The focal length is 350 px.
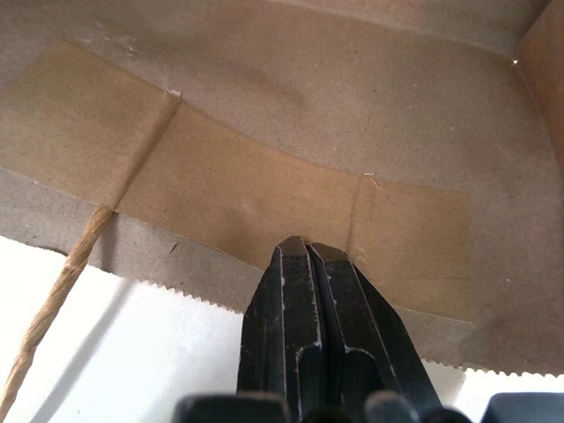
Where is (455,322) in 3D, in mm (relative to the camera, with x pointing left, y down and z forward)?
(-49, 30, 95)

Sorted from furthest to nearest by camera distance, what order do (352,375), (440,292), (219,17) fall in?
(219,17) > (440,292) > (352,375)

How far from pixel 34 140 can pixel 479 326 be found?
141 millimetres

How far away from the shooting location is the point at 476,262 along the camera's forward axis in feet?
0.338

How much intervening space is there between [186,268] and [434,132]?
97mm

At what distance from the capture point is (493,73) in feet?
0.442

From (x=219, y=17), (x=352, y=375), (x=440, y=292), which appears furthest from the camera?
(x=219, y=17)

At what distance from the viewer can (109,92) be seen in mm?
116

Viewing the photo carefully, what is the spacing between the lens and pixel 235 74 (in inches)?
5.02

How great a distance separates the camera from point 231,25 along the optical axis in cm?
13.6

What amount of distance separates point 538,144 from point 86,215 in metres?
0.152

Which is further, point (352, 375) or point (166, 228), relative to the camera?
point (166, 228)

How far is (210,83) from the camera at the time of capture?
12.5 centimetres

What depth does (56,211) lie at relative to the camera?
9.9 cm

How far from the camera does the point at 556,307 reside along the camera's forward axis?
0.314ft

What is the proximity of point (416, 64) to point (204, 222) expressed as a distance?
0.336 feet

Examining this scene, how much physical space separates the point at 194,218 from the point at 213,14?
0.086 meters

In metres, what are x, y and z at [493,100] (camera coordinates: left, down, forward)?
(-0.081, -0.042, 0.129)

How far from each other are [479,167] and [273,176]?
0.071 m

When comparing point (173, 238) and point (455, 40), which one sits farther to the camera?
point (455, 40)

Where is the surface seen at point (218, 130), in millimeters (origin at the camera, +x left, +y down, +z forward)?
(21, -28, 119)

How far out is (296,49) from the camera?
135 millimetres
